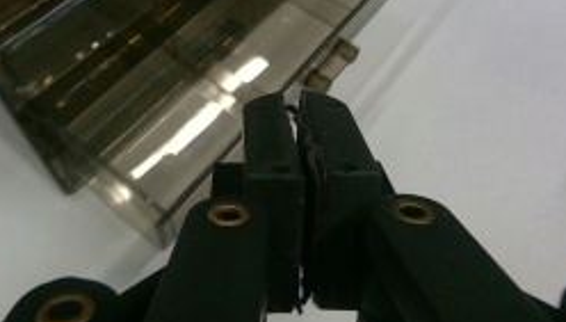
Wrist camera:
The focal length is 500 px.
lens-to-small handle @ (332, 60) distance: 0.240 m
distance from camera to the point at (409, 103): 0.289 m
estimated 3D distance, the point at (158, 220) to the small handle @ (332, 60): 0.115 m
